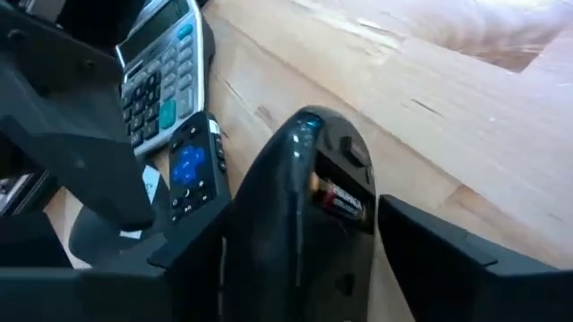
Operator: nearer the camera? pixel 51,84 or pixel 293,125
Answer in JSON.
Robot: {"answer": "pixel 293,125"}
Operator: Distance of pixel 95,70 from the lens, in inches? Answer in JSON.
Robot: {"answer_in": 4.9}
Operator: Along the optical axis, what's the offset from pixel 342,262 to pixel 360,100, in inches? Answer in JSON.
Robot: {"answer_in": 2.5}
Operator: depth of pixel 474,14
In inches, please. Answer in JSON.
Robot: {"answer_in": 5.1}
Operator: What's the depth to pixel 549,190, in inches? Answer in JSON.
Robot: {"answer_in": 3.6}
